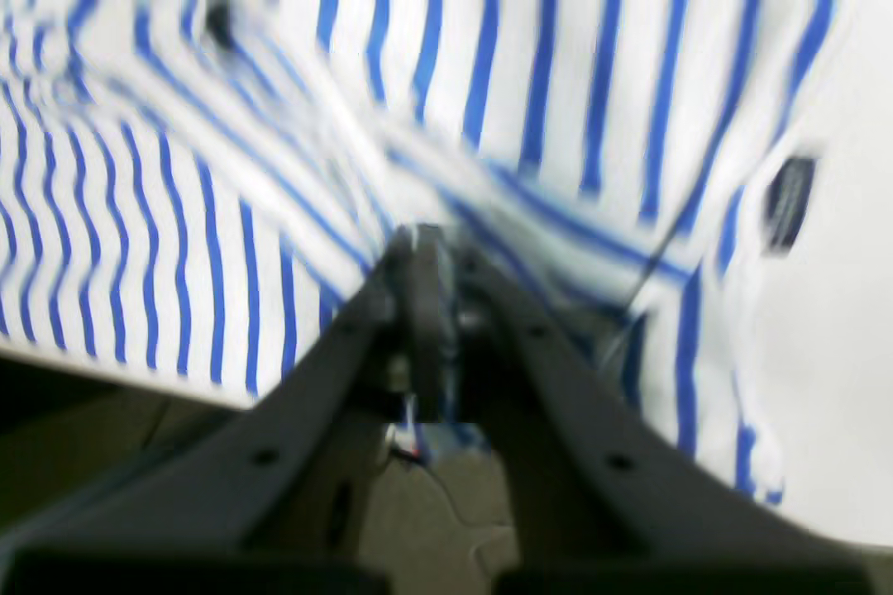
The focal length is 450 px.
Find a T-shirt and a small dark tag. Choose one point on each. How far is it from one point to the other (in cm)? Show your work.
T-shirt: at (158, 223), depth: about 19.0 cm
Small dark tag: at (790, 202), depth: about 13.8 cm
Offset across the image: about 22.6 cm
Depth offset = 19.0 - 13.8 = 5.2 cm
Total distance = sqrt(offset across the image^2 + depth offset^2) = sqrt(22.6^2 + 5.2^2) = 23.2 cm
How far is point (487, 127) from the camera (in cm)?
14.6
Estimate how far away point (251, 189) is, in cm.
17.4
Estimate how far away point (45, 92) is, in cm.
19.0
